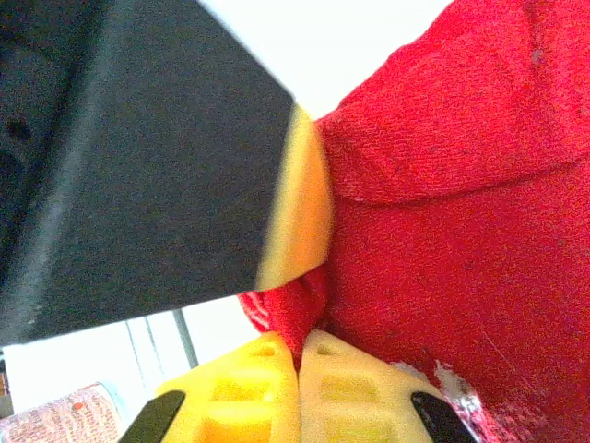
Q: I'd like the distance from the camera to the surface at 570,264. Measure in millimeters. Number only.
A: 66
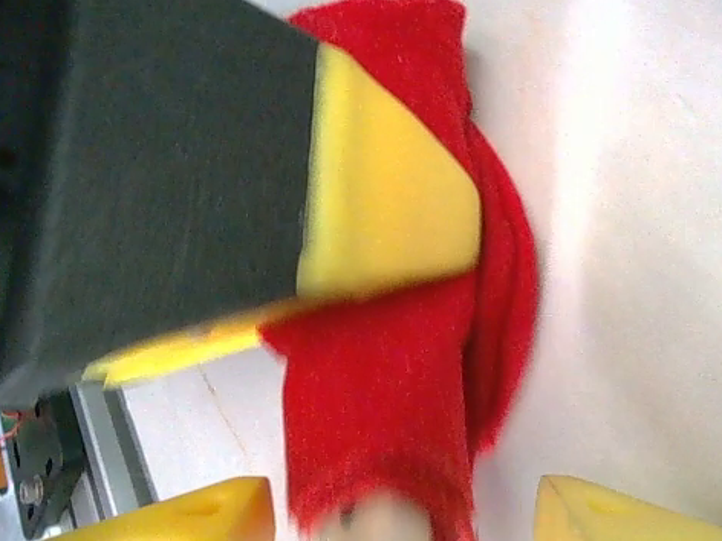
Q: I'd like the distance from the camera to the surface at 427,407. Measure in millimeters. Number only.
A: 86
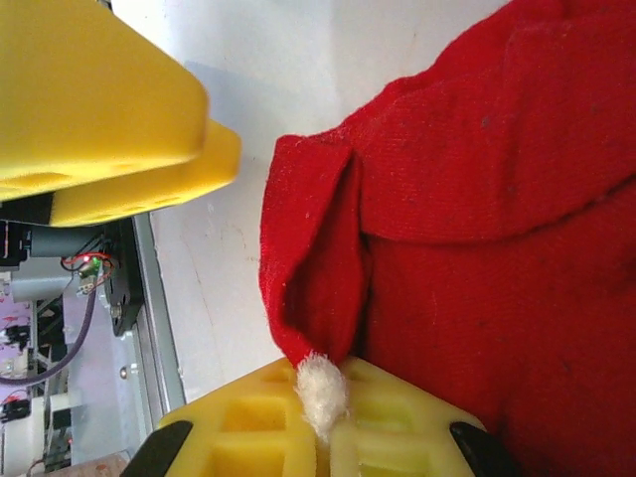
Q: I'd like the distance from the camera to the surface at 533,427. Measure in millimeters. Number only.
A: 61
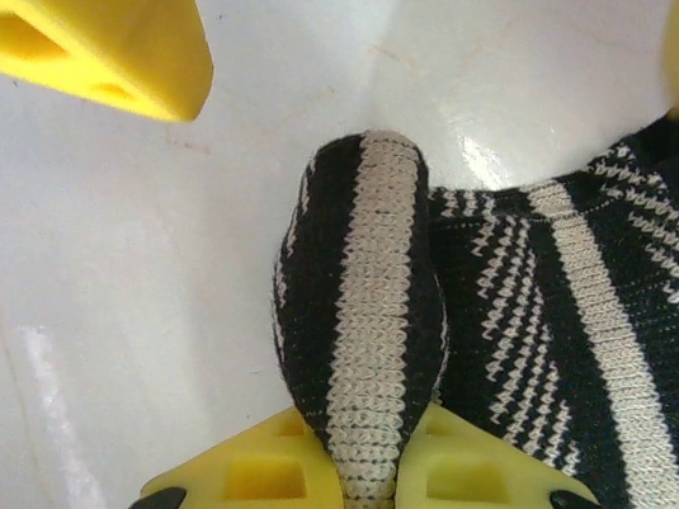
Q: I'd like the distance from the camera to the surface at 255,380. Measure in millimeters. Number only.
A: 106
